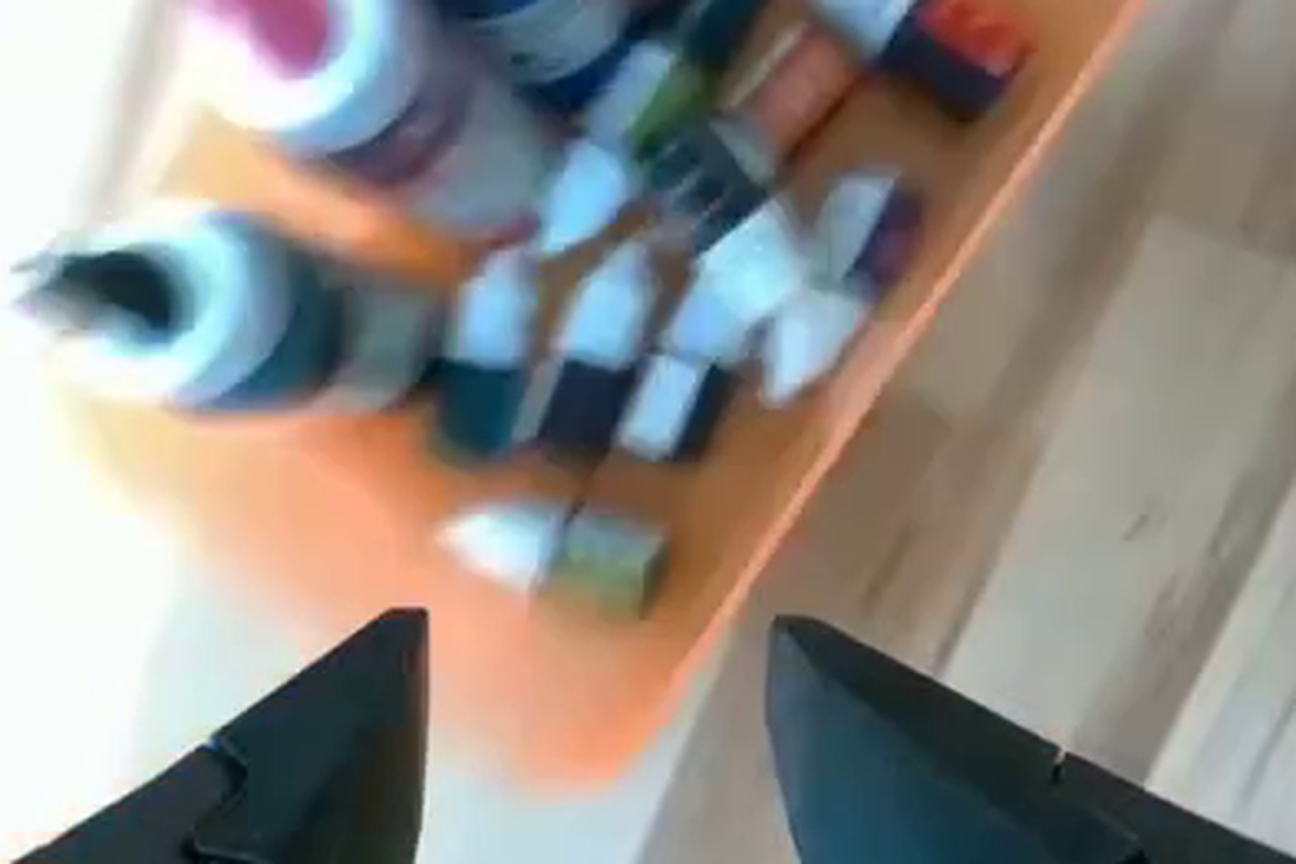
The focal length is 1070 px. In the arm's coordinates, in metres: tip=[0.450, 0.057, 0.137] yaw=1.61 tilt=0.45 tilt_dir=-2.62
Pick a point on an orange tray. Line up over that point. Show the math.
Orange tray: at (957, 196)
Going straight down, the gripper lands at: (692, 598)
Gap right in the image ≈ 0.054 m
Gap up in the image ≈ 0.081 m
Image right, in the arm's axes = (cos(yaw), sin(yaw)) = (cos(1.61), sin(1.61)) = (-0.039, 0.999)
Image up, in the arm's axes = (-sin(yaw), cos(yaw)) = (-0.999, -0.039)
Move = gap right × image right + gap up × image up = 0.054 × (-0.039, 0.999) + 0.081 × (-0.999, -0.039) = (-0.083, 0.051) m
Goal = tip + move = (0.450, 0.057) + (-0.083, 0.051) = (0.367, 0.108) m
Length of the move = √((-0.083)² + 0.051²) = 0.097 m
Lined up already (within 0.02 m)? 0.097 ≥ 0.02, so no
